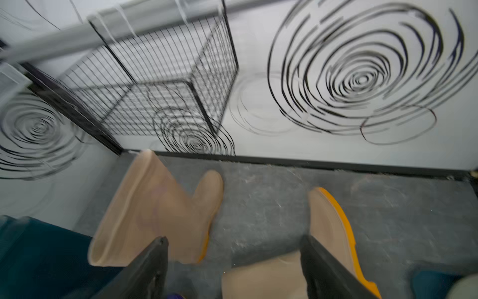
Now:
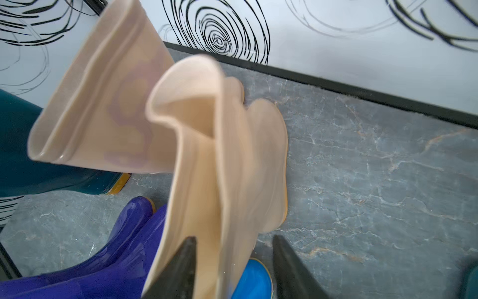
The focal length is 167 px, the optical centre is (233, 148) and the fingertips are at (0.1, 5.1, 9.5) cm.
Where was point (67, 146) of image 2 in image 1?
[115, 252]
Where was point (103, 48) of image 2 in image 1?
[137, 185]
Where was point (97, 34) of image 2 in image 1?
[132, 177]
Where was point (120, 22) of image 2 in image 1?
[145, 169]
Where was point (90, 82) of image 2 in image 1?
[130, 208]
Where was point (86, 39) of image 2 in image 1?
[124, 181]
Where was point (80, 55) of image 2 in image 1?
[121, 192]
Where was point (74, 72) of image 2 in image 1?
[119, 204]
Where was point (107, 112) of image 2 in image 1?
[137, 224]
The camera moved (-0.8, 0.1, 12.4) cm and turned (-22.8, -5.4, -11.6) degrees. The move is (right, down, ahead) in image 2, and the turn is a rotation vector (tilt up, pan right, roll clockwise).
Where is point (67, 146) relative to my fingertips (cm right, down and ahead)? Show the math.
In image 1: (115, 252)
Lens distortion: small
Corrected for the turn = (115, 252) rotated by (22.8, 5.4, 11.6) degrees = (140, 153)
Disparity in x = 140 − 67 = 73 px
Pixels from centre = 140 − 233 = -93 px
Depth = (focal length × move right − pixels from centre × move ahead) / disparity = (167 × (-0.8) − (-93) × 12.4) / 73 = (-133.6 − (-1153.2)) / 73 = 1019.6 / 73 = 14.0 cm
Right of the camera = (x − centre x) × depth / focal length = (67 − 233) × 14.0 / 167 = -13.9 cm
Down from the camera = (y − centre y) × depth / focal length = (146 − 148) × 14.0 / 167 = -0.2 cm
From the fingertips = (right, down, depth) − fingertips = (-13.9, -0.2, 14.0) − (0.1, 5.1, 9.5) = (-14.0, -5.3, 4.5) cm
Between the fingers? no
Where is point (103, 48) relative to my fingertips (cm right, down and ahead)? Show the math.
In image 1: (137, 185)
Lens distortion: small
Corrected for the turn = (137, 185) rotated by (22.8, 5.4, 11.6) degrees = (157, 100)
Disparity in x = 157 − 103 = 54 px
Pixels from centre = 157 − 233 = -76 px
Depth = (focal length × move right − pixels from centre × move ahead) / disparity = (167 × (-0.8) − (-76) × 12.4) / 54 = (-133.6 − (-942.4)) / 54 = 808.8 / 54 = 15.0 cm
Right of the camera ≈ -11.8 cm
Down from the camera ≈ -8.4 cm
From the fingertips = (right, down, depth) − fingertips = (-11.8, -8.4, 15.0) − (0.1, 5.1, 9.5) = (-11.9, -13.5, 5.5) cm
Between the fingers? no
